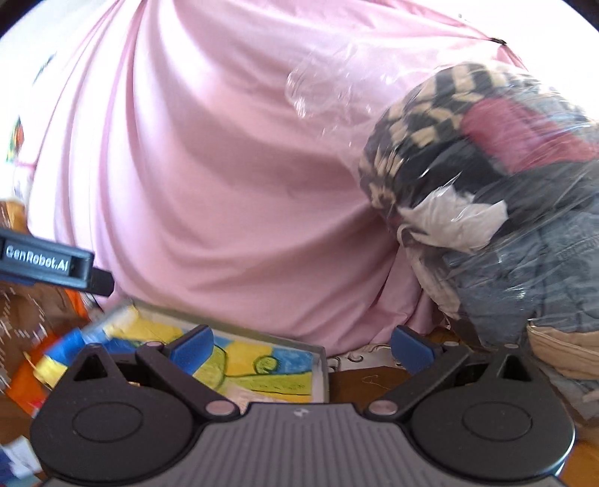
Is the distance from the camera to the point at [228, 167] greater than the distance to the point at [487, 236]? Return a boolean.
True
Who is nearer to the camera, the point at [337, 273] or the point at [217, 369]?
point at [217, 369]
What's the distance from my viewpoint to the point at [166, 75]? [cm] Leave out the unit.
40.2
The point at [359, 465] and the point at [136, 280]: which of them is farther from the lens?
point at [136, 280]
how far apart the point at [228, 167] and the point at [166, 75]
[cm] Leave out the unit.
24.5
